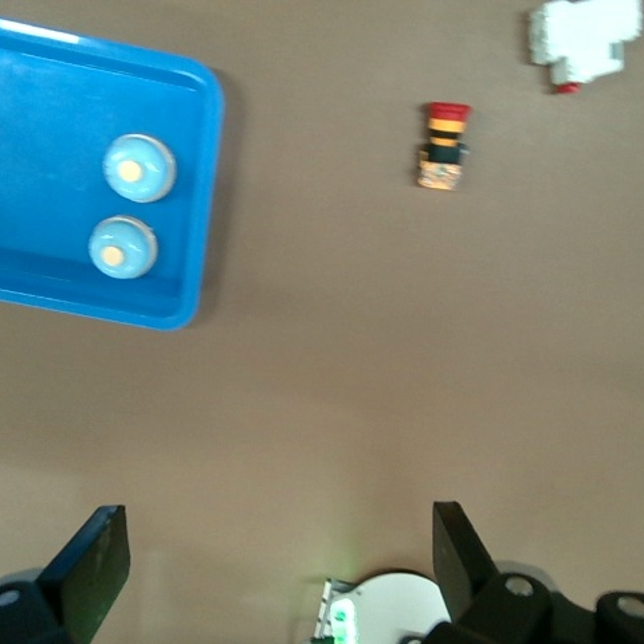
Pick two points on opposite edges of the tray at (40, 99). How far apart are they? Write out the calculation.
True size: about 26.6 cm
Edge pixels: (12, 301), (62, 33)
Size in the image = sqrt((62 - 12)^2 + (301 - 33)^2) = 273 px
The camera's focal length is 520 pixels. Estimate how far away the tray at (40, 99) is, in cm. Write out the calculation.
Distance from the camera = focal length * true size / size in the image = 520 * 26.6 / 273 = 50.7 cm
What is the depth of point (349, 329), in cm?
57.8
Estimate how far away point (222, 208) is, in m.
0.533
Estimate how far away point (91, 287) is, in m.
0.557
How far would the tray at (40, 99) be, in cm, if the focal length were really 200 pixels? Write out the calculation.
Distance from the camera = focal length * true size / size in the image = 200 * 26.6 / 273 = 19.5 cm
